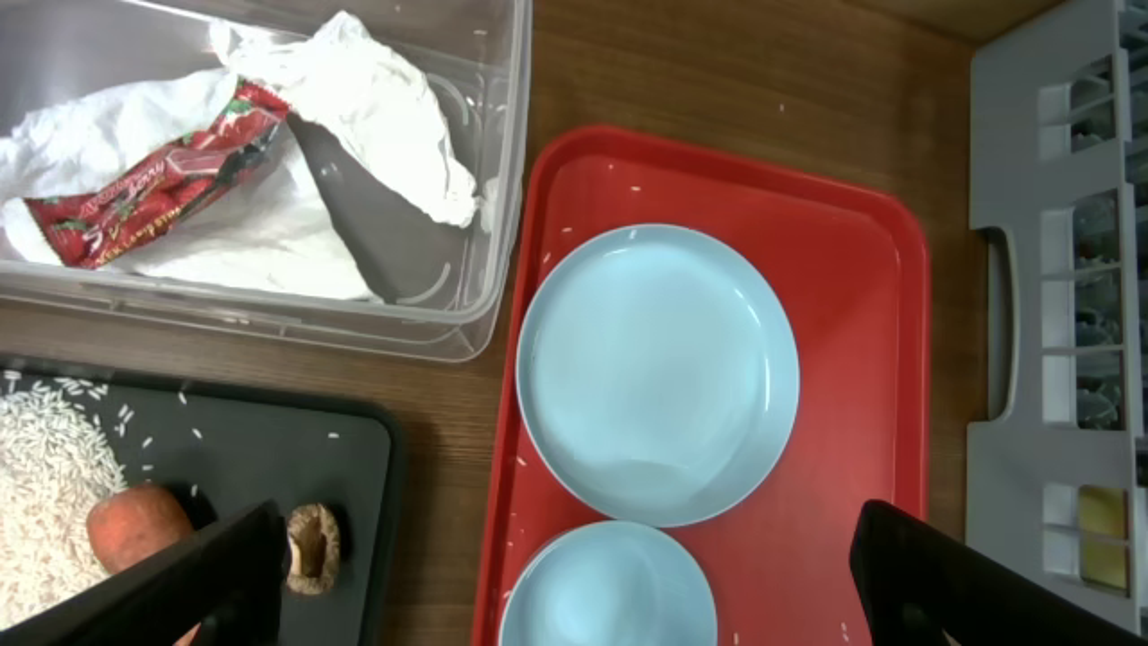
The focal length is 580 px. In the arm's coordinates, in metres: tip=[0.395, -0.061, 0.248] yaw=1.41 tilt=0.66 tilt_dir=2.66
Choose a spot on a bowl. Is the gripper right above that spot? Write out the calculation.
Bowl: at (612, 589)
Going straight down, the gripper lands at: (468, 449)
Offset right in the picture ≈ 0.086 m
Offset up in the picture ≈ -0.080 m
Picture right, in the arm's axes = (cos(yaw), sin(yaw)) = (cos(1.41), sin(1.41)) = (0.160, 0.987)
Picture up, in the arm's axes = (-sin(yaw), cos(yaw)) = (-0.987, 0.160)
Move = offset right * picture right + offset up * picture up = 0.086 * (0.160, 0.987) + (-0.080) * (-0.987, 0.160) = (0.093, 0.072) m
Goal = tip + move = (0.395, -0.061) + (0.093, 0.072) = (0.488, 0.011) m
Length of the move = sqrt(0.093^2 + 0.072^2) = 0.118 m
Lined up (within 0.02 m)? 0.118 >= 0.02, so no
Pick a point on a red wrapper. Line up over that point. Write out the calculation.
Red wrapper: at (104, 223)
Going straight down, the gripper lands at: (468, 449)
Offset right in the picture ≈ -0.181 m
Offset up in the picture ≈ 0.108 m
Picture right, in the arm's axes = (cos(yaw), sin(yaw)) = (cos(1.41), sin(1.41)) = (0.160, 0.987)
Picture up, in the arm's axes = (-sin(yaw), cos(yaw)) = (-0.987, 0.160)
Move = offset right * picture right + offset up * picture up = -0.181 * (0.160, 0.987) + 0.108 * (-0.987, 0.160) = (-0.136, -0.161) m
Goal = tip + move = (0.395, -0.061) + (-0.136, -0.161) = (0.259, -0.222) m
Length of the move = sqrt((-0.136)^2 + (-0.161)^2) = 0.211 m
Lined up to begin with (within 0.02 m)? 0.211 >= 0.02, so no
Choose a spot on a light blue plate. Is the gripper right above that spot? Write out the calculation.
Light blue plate: at (659, 377)
Going straight down, the gripper lands at: (468, 449)
Offset right in the picture ≈ 0.118 m
Offset up in the picture ≈ 0.046 m
Picture right, in the arm's axes = (cos(yaw), sin(yaw)) = (cos(1.41), sin(1.41)) = (0.160, 0.987)
Picture up, in the arm's axes = (-sin(yaw), cos(yaw)) = (-0.987, 0.160)
Move = offset right * picture right + offset up * picture up = 0.118 * (0.160, 0.987) + 0.046 * (-0.987, 0.160) = (-0.027, 0.124) m
Goal = tip + move = (0.395, -0.061) + (-0.027, 0.124) = (0.368, 0.063) m
Length of the move = sqrt((-0.027)^2 + 0.124^2) = 0.127 m
Lined up (within 0.02 m)? 0.127 >= 0.02, so no
